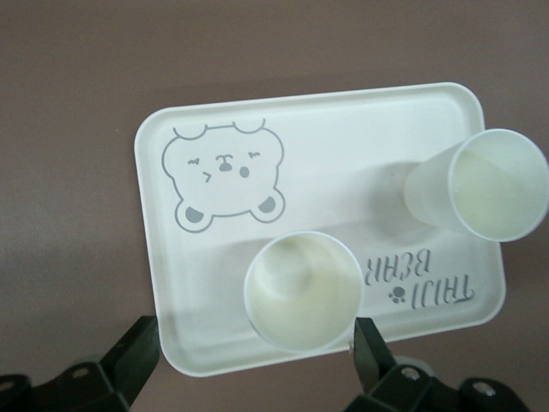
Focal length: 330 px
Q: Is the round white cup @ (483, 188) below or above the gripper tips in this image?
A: above
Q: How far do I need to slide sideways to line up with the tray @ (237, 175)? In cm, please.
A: left 2.4 centimeters
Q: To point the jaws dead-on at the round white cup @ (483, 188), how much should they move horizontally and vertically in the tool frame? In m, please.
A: right 0.182 meters; up 0.070 meters
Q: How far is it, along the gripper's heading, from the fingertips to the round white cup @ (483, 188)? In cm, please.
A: 11.8 centimeters
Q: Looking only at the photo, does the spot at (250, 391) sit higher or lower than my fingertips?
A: lower
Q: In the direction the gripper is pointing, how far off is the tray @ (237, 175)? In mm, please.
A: 130 millimeters
